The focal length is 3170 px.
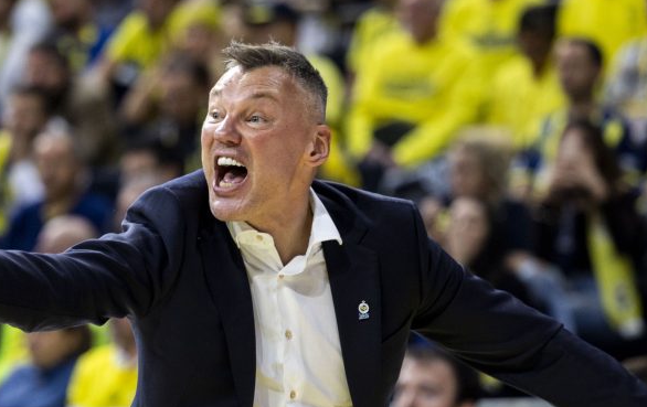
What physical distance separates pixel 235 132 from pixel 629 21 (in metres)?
12.0

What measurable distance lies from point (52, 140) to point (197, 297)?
1183 cm

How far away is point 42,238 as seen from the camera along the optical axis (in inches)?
697

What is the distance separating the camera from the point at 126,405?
15.3m

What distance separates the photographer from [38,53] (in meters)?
22.0

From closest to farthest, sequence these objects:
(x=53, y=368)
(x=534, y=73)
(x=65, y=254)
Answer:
(x=65, y=254) → (x=53, y=368) → (x=534, y=73)

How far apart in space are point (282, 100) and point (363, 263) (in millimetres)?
449

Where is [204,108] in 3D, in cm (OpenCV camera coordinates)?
(-77, -62, 2068)

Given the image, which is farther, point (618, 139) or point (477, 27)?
point (477, 27)

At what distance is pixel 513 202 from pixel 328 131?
8.65 metres

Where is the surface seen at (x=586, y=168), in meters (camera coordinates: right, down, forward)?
(1.31, -0.18, 15.82)

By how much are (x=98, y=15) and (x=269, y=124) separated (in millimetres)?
17863

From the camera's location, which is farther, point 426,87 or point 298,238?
point 426,87

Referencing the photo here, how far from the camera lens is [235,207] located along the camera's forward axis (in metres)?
7.60

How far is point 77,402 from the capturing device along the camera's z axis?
15.9 metres

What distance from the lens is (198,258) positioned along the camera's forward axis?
7.63 m

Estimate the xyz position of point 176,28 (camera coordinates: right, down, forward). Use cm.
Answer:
(-108, -129, 2329)

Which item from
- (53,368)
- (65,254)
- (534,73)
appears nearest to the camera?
(65,254)

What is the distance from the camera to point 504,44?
808 inches

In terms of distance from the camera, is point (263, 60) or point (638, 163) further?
point (638, 163)

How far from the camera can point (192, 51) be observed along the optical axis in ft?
70.3

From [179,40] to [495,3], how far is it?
8.68 feet

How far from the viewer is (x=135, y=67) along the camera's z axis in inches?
936
